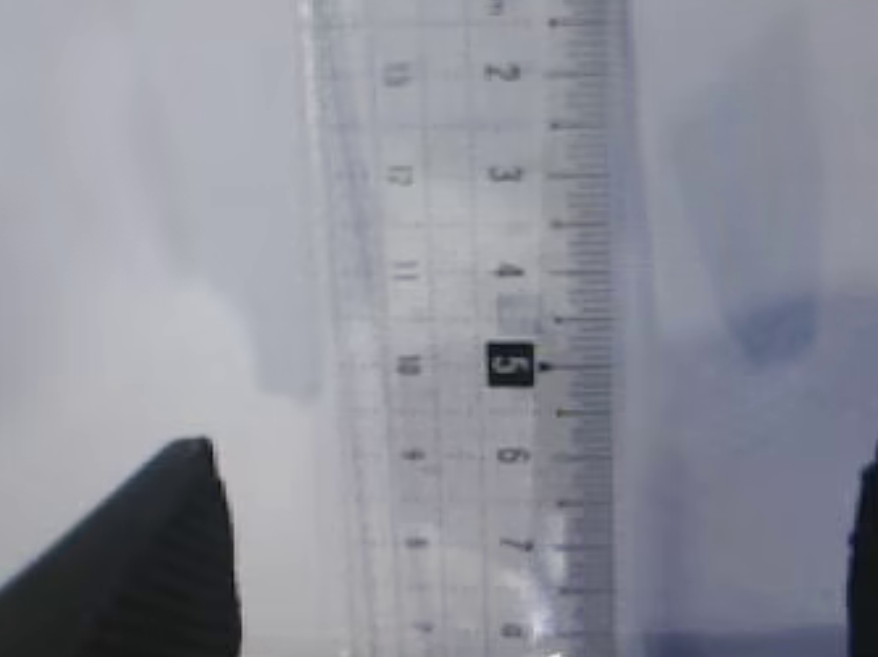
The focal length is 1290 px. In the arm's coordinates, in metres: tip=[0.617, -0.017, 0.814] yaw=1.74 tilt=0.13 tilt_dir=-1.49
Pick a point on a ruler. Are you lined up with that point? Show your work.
Ruler: at (471, 277)
Spot straight below the gripper: (549, 388)
Gap right in the picture ~ -0.009 m
Gap up in the picture ~ 0.012 m
Picture right, in the arm's axes = (cos(yaw), sin(yaw)) = (cos(1.74), sin(1.74)) = (-0.168, 0.986)
Picture up, in the arm's axes = (-sin(yaw), cos(yaw)) = (-0.986, -0.168)
Move = gap right * picture right + gap up * picture up = -0.009 * (-0.168, 0.986) + 0.012 * (-0.986, -0.168) = (-0.010, -0.011) m
New position = tip + move = (0.617, -0.017) + (-0.010, -0.011) = (0.607, -0.028) m
Distance to move = sqrt((-0.010)**2 + (-0.011)**2) = 0.015 m
Lined up (within 0.02 m)? 0.015 < 0.02, so yes
